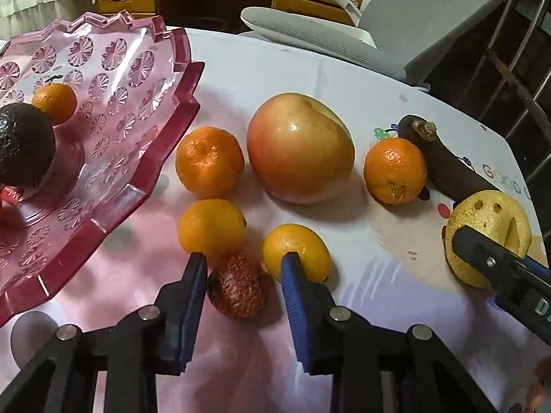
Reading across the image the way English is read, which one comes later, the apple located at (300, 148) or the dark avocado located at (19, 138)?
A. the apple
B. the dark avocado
A.

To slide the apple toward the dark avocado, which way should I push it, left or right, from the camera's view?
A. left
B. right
A.

